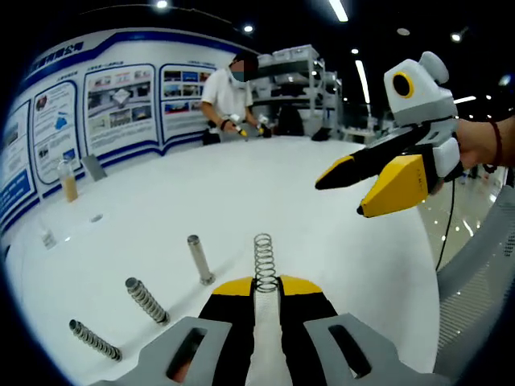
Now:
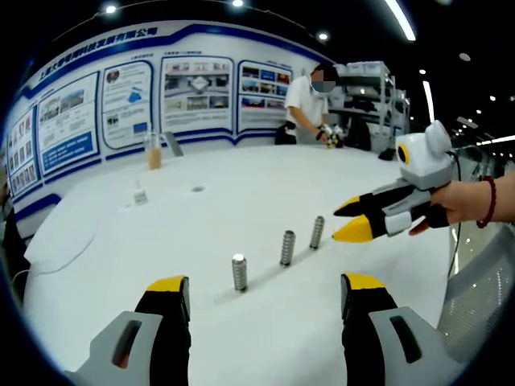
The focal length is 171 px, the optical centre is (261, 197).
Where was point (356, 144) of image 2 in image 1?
[287, 131]
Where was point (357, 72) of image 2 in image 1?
[283, 59]
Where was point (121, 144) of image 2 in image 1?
[53, 177]
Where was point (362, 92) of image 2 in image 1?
[290, 79]
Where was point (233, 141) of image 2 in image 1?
[161, 152]
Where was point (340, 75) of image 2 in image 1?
[265, 64]
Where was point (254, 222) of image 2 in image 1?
[138, 254]
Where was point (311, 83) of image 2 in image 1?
[230, 75]
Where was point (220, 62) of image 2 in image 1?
[142, 69]
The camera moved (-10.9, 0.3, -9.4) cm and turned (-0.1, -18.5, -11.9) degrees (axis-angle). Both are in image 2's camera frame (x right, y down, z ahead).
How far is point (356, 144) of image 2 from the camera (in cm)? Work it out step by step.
In image 1: (287, 131)
Lens distortion: too large to triangulate
Depth by eye: about 204.5 cm
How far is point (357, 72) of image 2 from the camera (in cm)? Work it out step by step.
In image 1: (283, 59)
Lens distortion: too large to triangulate
Depth by eye: about 166.9 cm
